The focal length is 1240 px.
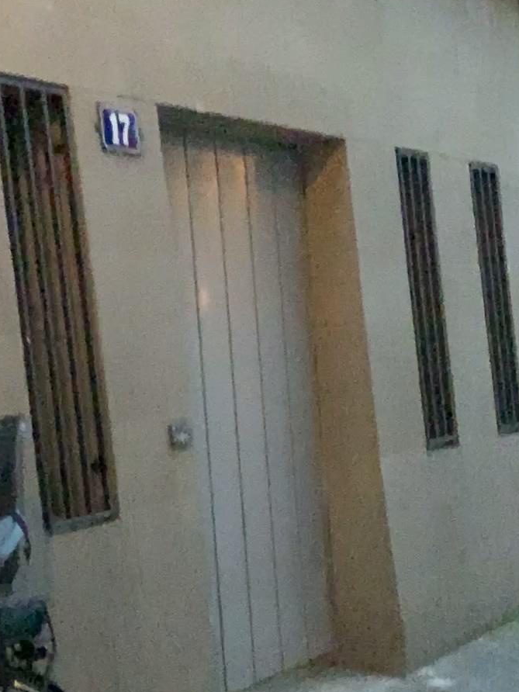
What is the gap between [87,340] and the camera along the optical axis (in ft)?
13.3

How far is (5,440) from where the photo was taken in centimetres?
346

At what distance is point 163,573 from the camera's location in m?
4.07

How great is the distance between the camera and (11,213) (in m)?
3.83

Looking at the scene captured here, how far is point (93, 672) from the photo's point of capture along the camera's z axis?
3834 mm

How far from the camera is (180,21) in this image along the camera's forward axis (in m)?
4.61

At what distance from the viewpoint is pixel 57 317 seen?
3.96 metres

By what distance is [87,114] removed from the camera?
13.6 feet

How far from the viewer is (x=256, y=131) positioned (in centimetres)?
504
